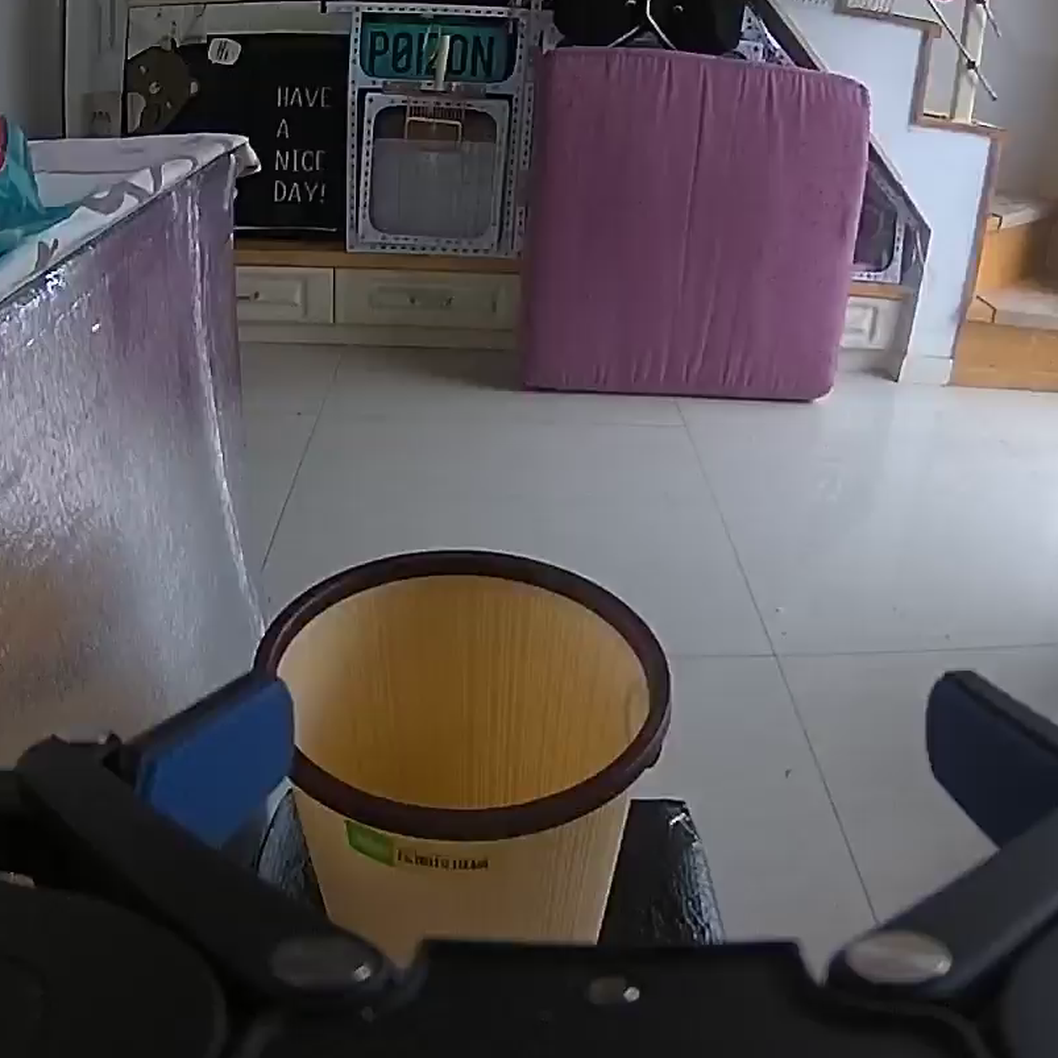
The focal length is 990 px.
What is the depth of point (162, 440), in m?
0.62
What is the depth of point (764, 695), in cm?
135.7
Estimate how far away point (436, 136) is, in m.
2.20
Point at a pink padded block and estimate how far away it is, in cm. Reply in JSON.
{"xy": [696, 190], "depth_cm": 209.9}
